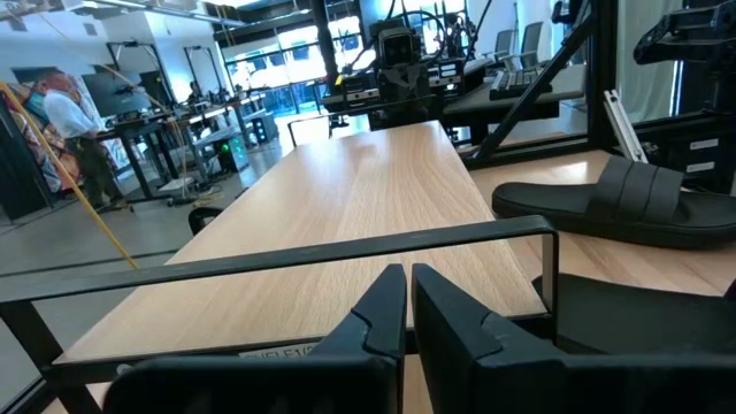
Prompt: Which way to the strap at (660,208) from the tool tip, left or right?
Response: Right

Prompt: Tell me the along-axis distance from the gripper's tips to the strap at (660,208).
Response: 251 millimetres

